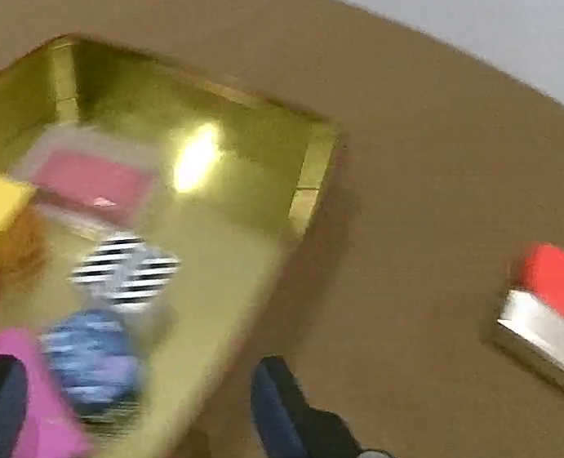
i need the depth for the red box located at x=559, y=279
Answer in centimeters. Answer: The red box located at x=559, y=279 sits 24 cm from the camera.
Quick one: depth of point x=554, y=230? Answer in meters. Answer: Point x=554, y=230 sits 0.29 m from the camera.
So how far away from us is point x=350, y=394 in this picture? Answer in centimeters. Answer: Looking through the camera, point x=350, y=394 is about 20 cm away.
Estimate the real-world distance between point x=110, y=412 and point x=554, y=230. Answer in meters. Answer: distance from point x=110, y=412 to point x=554, y=230 is roughly 0.27 m
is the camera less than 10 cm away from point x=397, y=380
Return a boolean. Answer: false
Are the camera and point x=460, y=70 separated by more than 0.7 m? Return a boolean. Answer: false
